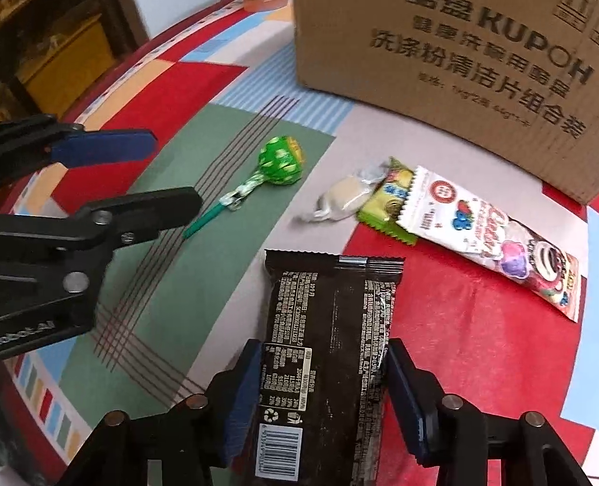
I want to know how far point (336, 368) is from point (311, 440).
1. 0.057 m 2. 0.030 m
2.
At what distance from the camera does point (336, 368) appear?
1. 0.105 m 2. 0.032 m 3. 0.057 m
1.
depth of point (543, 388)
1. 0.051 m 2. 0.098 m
2.
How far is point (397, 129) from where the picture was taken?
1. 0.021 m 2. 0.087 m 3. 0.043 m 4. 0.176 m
4.
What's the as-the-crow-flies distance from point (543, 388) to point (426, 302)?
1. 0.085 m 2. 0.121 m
1.
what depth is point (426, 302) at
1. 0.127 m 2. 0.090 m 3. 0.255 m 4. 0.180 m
1.
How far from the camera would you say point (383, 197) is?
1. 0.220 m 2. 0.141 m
2.
